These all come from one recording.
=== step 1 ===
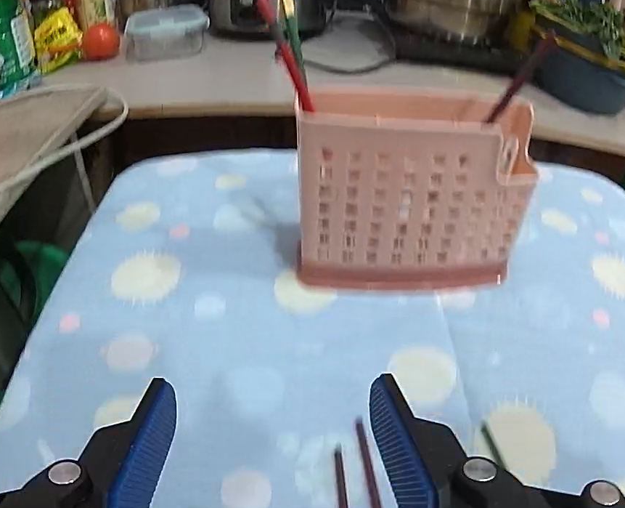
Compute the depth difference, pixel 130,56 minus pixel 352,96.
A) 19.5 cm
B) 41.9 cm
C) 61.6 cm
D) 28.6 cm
B) 41.9 cm
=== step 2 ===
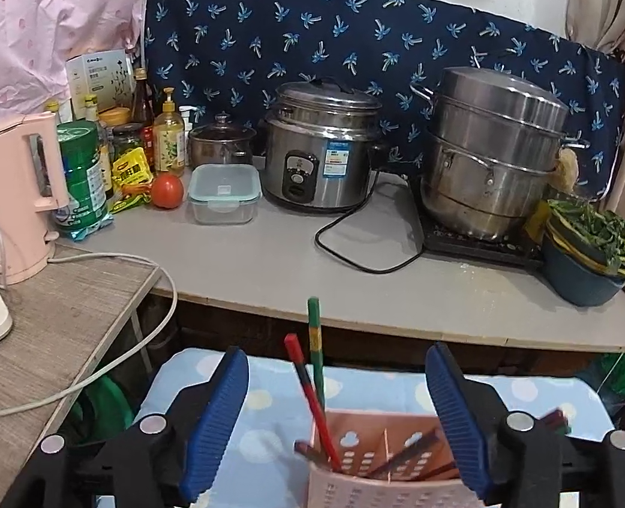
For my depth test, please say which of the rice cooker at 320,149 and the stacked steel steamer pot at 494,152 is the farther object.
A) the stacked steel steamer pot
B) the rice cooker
B) the rice cooker
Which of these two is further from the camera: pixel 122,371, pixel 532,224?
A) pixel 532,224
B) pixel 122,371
A) pixel 532,224
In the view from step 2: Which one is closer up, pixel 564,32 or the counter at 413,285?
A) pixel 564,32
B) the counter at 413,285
B) the counter at 413,285
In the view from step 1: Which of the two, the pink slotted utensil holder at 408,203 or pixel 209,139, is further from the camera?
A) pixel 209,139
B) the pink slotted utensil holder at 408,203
A) pixel 209,139
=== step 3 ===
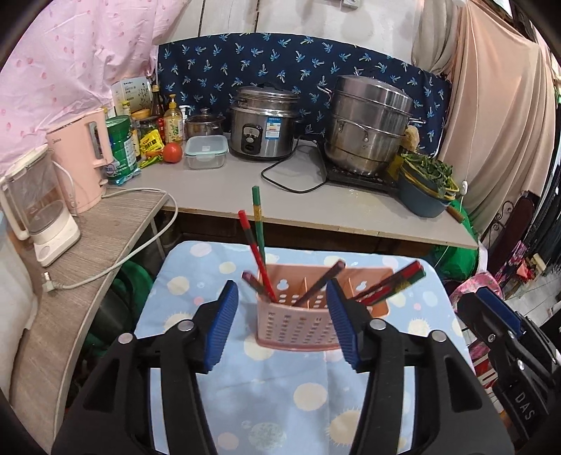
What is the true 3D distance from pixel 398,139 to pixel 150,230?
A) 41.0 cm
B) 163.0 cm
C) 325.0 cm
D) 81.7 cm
D) 81.7 cm
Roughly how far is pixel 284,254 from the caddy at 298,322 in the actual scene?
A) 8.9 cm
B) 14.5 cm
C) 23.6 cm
C) 23.6 cm
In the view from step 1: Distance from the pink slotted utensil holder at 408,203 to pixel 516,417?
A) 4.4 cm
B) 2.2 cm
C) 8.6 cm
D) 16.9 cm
D) 16.9 cm
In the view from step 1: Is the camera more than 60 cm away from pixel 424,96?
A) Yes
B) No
B) No
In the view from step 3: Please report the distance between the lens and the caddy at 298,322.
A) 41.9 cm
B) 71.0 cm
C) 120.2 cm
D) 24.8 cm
D) 24.8 cm
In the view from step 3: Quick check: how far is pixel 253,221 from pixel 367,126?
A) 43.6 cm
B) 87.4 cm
A) 43.6 cm
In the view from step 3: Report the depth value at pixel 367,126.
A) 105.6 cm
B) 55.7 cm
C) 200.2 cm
B) 55.7 cm
